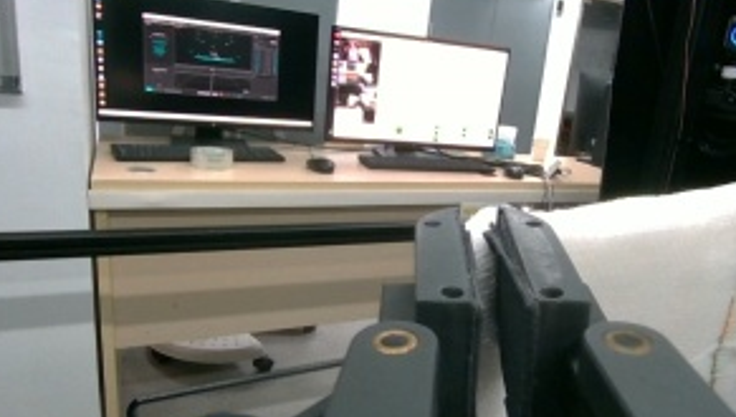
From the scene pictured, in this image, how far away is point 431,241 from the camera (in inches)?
3.70

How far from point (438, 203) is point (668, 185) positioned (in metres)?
0.628

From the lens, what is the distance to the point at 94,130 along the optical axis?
1.498 meters

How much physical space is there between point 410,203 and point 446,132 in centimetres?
47.9

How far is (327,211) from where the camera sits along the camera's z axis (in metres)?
1.426

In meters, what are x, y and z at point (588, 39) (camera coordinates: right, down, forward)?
(2.133, -1.642, 5.163)

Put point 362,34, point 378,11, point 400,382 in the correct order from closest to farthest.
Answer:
1. point 400,382
2. point 362,34
3. point 378,11

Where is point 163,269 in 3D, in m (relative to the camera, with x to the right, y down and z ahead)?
(-0.483, 0.146, 1.358)

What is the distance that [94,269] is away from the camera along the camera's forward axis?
50.58 inches

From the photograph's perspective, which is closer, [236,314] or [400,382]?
[400,382]

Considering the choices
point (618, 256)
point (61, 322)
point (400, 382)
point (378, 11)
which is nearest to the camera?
point (400, 382)

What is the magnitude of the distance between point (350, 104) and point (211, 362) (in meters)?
0.939

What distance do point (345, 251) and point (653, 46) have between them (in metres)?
0.976

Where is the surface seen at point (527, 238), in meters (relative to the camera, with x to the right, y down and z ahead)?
(0.028, 0.005, 0.093)

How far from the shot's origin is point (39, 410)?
1.297m

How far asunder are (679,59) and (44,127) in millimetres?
1457

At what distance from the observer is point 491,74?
1.868 metres

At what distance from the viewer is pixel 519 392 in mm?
80

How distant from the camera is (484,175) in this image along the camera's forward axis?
5.664ft

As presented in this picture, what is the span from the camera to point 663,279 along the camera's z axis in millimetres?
140

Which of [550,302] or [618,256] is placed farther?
[618,256]

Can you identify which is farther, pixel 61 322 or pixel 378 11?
pixel 378 11

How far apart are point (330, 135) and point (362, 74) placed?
21.9 centimetres
